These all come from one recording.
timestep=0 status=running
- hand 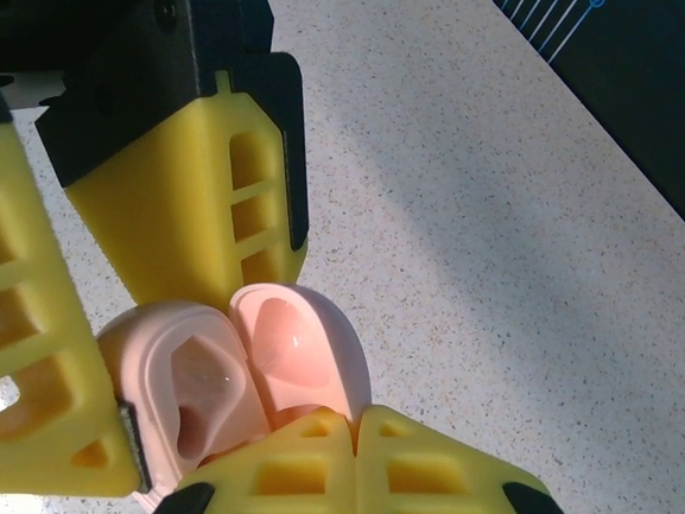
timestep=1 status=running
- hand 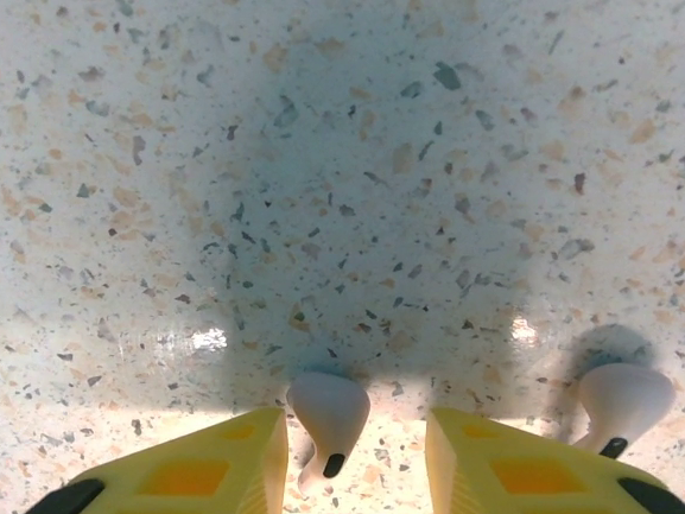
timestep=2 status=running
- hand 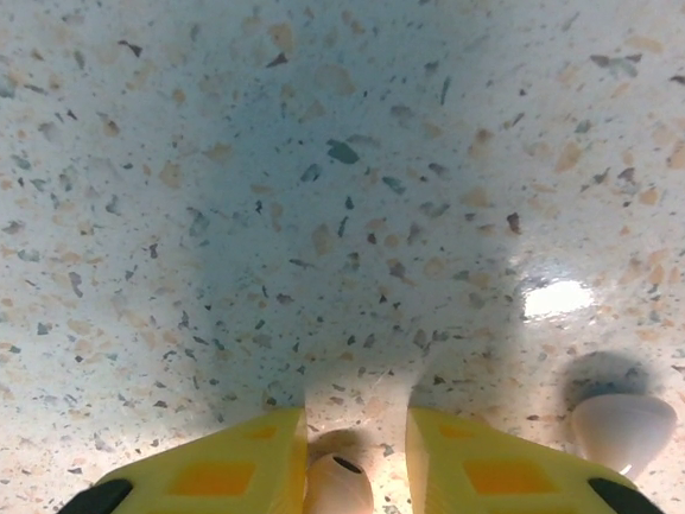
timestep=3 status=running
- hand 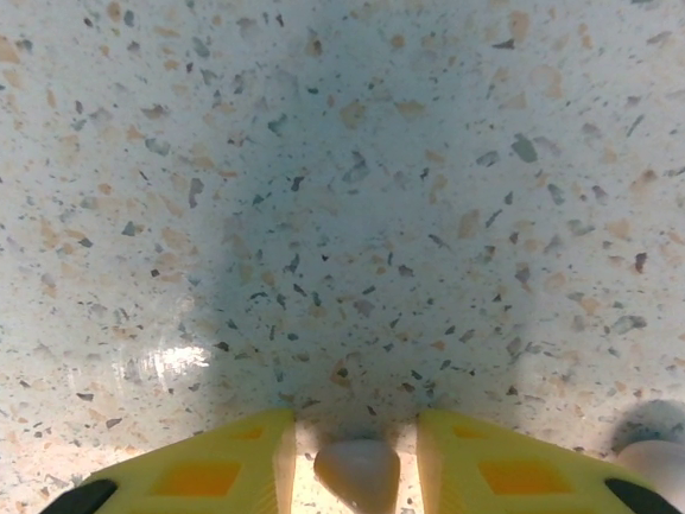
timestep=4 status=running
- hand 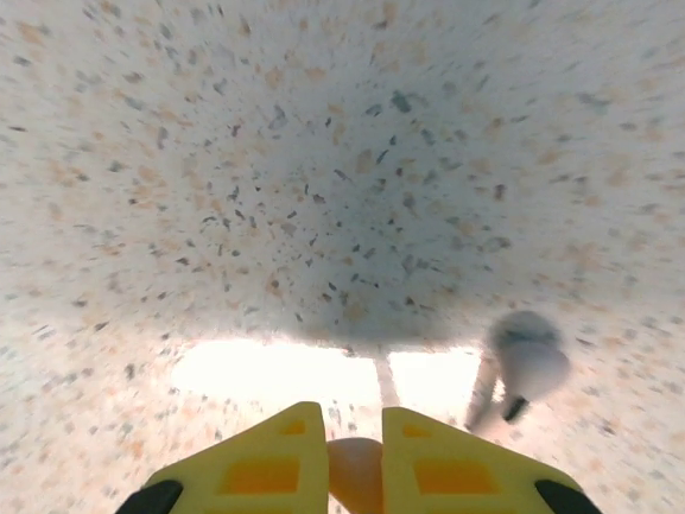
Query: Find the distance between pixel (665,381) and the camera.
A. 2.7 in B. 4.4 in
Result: B
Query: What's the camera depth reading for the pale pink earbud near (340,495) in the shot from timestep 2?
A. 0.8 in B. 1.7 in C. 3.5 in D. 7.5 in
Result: C
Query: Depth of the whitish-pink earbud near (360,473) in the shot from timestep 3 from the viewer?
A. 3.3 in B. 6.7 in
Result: A
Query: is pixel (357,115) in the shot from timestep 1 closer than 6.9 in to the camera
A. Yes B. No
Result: A
